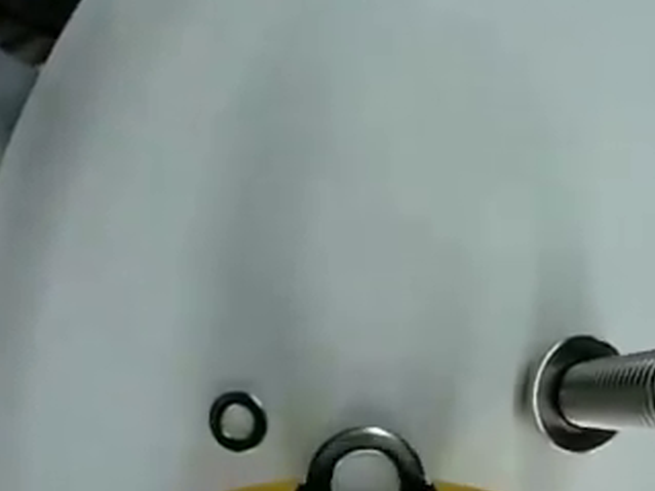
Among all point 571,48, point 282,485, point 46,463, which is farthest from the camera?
point 571,48

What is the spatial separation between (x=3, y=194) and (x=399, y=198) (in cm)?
18.1

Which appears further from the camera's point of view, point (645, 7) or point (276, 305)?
point (645, 7)

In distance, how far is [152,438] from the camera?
0.413 feet

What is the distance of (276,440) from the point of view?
12.3 cm

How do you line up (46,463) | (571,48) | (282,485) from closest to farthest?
(282,485) < (46,463) < (571,48)

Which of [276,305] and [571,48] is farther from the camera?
[571,48]

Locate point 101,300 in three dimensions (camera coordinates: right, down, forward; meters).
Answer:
(-0.083, 0.018, 0.143)

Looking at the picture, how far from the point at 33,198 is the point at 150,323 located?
89 millimetres

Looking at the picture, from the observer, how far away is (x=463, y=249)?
5.44 inches

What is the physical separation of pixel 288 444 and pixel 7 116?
217 millimetres

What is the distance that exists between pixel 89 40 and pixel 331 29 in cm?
13.2

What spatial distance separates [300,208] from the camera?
14.7 cm

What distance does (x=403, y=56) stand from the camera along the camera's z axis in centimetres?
16.7

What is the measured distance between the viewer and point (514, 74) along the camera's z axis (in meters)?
0.161

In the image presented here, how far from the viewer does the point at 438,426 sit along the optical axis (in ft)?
0.396

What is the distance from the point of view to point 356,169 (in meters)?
0.151

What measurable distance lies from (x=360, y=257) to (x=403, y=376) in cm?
4.0

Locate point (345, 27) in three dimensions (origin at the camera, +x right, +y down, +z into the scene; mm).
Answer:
(7, -96, 175)

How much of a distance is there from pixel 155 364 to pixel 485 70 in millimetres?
168

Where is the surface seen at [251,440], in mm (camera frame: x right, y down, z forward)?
(-24, 59, 123)

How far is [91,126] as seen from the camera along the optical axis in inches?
6.70

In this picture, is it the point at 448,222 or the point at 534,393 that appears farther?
the point at 448,222
